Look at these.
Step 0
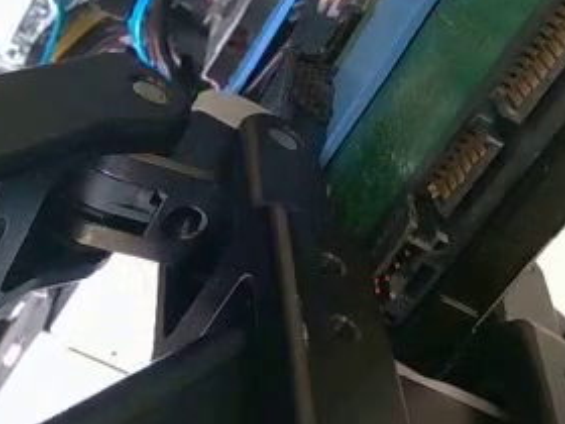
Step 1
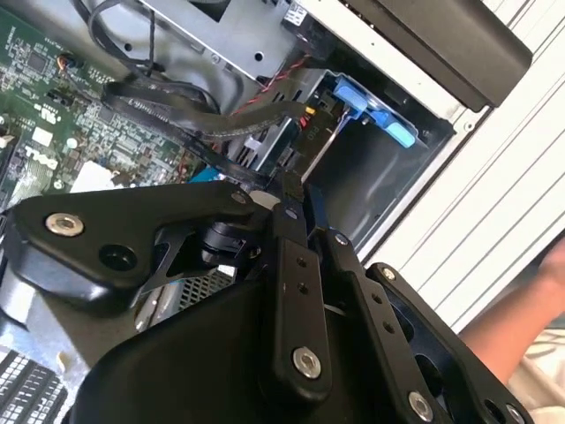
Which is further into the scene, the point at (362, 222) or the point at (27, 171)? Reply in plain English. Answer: The point at (27, 171), by depth.
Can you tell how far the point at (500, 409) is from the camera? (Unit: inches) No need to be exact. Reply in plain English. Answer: It's 3 inches away.
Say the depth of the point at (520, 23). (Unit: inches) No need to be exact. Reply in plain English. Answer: About 12 inches from the camera.
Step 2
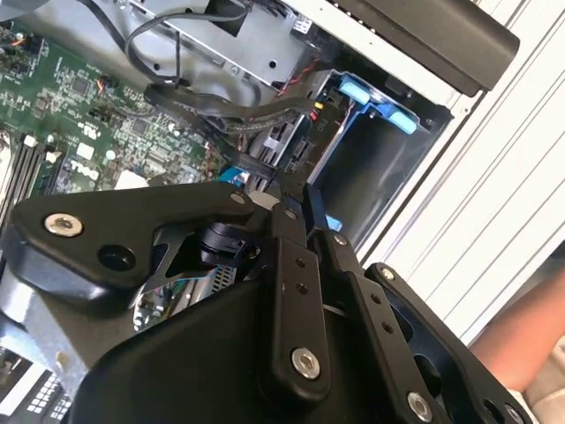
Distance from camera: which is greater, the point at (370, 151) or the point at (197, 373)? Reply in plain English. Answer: The point at (370, 151), it's more distant.
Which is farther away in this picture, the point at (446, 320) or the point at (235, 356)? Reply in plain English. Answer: The point at (446, 320).
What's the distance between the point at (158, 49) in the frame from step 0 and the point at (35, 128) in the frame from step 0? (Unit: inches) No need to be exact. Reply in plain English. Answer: 8 inches or so.
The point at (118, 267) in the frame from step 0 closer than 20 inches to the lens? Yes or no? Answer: yes
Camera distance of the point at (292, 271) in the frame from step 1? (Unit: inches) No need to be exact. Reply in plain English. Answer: Roughly 3 inches from the viewpoint.
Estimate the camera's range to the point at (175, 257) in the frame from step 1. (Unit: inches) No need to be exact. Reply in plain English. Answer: Around 4 inches.
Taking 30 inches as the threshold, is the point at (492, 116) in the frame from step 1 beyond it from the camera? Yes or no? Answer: no
